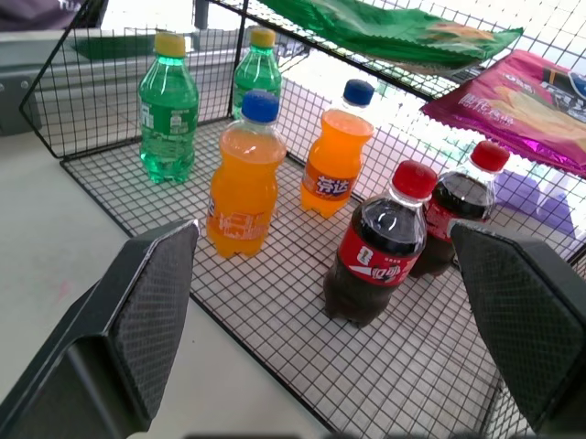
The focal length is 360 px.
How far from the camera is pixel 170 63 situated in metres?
0.365

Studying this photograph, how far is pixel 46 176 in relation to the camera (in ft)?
1.324

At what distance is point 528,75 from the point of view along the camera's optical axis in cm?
28.8

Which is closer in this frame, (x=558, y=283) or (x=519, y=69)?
(x=558, y=283)

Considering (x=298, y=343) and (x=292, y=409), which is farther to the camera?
(x=298, y=343)

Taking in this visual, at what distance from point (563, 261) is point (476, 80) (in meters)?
0.213

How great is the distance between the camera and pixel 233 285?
0.351m

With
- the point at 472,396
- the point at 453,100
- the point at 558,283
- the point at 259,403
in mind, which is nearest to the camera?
the point at 558,283

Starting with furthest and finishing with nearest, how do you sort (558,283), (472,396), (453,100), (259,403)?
(472,396) > (259,403) > (453,100) > (558,283)

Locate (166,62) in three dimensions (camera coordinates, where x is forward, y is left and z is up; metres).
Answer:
(0.363, 0.124, 0.159)

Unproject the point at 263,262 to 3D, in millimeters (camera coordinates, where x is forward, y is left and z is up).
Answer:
(384, 26, -47)

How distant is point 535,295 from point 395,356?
0.290 metres

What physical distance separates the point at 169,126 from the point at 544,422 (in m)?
0.392

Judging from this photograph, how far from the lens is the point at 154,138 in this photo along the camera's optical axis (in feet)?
1.305

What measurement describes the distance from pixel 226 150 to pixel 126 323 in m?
0.252

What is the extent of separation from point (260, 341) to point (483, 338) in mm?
246

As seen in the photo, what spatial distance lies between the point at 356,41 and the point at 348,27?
0.014m

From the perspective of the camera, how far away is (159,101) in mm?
371

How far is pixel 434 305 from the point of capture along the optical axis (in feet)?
1.301

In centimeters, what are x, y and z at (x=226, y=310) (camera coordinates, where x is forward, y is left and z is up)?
(32.7, 5.6, -8.3)

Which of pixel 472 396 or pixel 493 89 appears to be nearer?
pixel 493 89

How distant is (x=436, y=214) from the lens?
37.1 centimetres

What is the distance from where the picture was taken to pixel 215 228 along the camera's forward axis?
35.4 cm
